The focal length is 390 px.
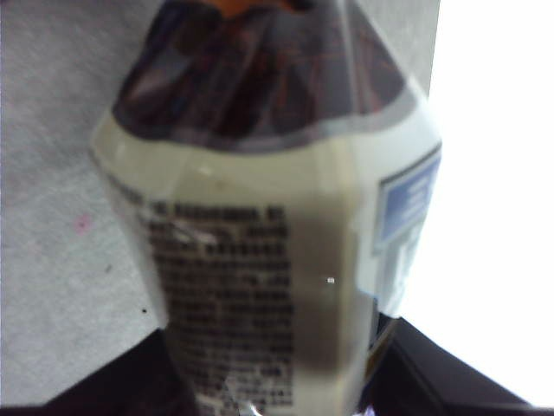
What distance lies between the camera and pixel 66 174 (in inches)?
7.79

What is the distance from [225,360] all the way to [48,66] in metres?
0.17

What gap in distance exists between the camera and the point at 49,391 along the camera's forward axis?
24.0 centimetres

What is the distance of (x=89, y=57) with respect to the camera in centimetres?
18.8

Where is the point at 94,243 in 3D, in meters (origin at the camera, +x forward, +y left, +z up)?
(0.230, 0.111, -0.021)

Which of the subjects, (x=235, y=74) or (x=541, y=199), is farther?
(x=541, y=199)

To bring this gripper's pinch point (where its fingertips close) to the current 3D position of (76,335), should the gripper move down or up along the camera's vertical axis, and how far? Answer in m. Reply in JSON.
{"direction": "down", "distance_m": 0.050}

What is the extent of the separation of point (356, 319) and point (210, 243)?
0.112ft

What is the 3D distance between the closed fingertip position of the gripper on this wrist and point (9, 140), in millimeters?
142

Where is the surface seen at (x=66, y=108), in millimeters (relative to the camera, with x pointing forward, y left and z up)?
(186, 103, 46)

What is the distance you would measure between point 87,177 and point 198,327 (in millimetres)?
160

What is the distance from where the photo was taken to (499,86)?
21.41 inches

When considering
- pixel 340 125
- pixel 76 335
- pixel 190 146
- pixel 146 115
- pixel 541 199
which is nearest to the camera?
pixel 190 146

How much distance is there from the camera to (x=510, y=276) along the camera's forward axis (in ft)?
2.26

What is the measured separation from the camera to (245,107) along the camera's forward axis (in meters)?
0.09

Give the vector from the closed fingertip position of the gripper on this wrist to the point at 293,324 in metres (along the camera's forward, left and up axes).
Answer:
(-0.062, 0.000, 0.011)

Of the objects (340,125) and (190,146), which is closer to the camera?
(190,146)

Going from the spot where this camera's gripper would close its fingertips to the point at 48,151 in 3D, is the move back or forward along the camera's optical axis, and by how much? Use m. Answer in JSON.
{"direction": "forward", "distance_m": 0.063}

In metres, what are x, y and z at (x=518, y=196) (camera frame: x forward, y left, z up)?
(0.611, -0.365, 0.016)

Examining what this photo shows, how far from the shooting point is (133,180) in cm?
9.6

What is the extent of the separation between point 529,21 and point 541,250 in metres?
0.36

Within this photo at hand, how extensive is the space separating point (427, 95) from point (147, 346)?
0.62m

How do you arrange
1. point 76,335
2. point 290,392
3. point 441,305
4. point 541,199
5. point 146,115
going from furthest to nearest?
point 441,305, point 541,199, point 76,335, point 146,115, point 290,392

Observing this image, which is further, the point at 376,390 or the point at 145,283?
the point at 145,283

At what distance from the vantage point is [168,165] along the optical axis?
9.0 centimetres

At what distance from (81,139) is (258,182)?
0.14m

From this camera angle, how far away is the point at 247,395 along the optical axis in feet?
0.21
